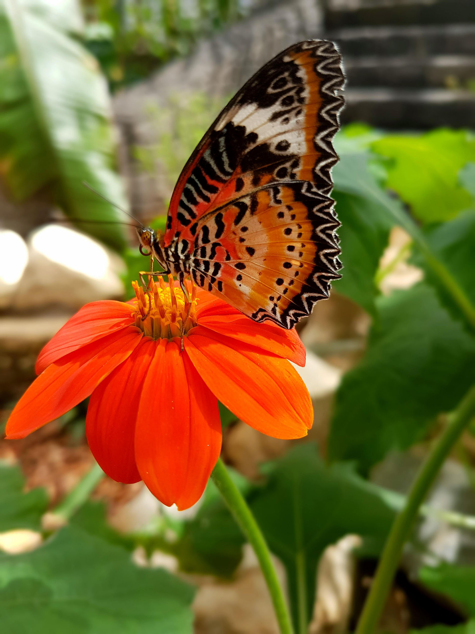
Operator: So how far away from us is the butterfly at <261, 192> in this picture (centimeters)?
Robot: About 18.7 centimeters.
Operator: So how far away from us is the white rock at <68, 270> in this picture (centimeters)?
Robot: About 63.8 centimeters.
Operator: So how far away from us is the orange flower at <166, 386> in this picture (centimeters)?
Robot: About 15.9 centimeters.
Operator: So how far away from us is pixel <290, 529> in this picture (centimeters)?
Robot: About 28.8 centimeters.
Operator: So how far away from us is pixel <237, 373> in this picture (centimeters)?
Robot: About 16.5 centimeters.
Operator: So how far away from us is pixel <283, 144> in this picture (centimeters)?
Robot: About 18.4 centimeters.
